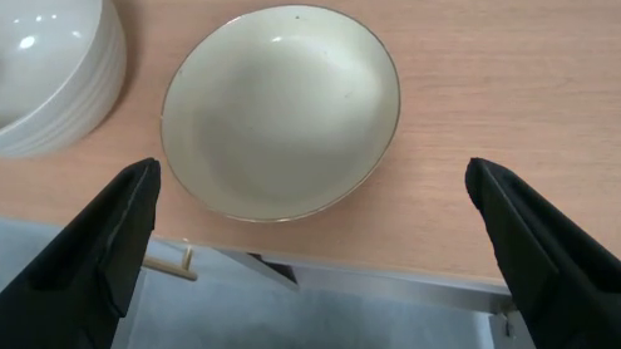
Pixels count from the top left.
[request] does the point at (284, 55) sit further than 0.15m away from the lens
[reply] Yes.
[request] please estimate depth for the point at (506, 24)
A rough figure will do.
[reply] 29cm.
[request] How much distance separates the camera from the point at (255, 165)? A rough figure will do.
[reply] 27cm.
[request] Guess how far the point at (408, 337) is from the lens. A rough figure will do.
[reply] 90cm.
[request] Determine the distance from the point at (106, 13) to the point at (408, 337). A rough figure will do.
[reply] 86cm.
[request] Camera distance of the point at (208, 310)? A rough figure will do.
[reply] 100cm.
